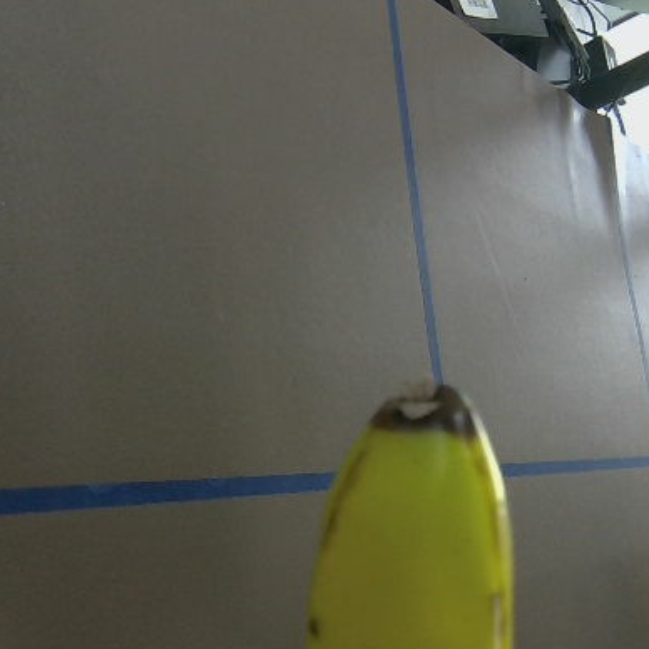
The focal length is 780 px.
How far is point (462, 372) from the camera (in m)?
0.57
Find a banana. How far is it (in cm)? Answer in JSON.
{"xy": [412, 596], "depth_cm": 11.9}
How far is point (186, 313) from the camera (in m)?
0.39
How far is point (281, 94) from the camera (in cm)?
48.0
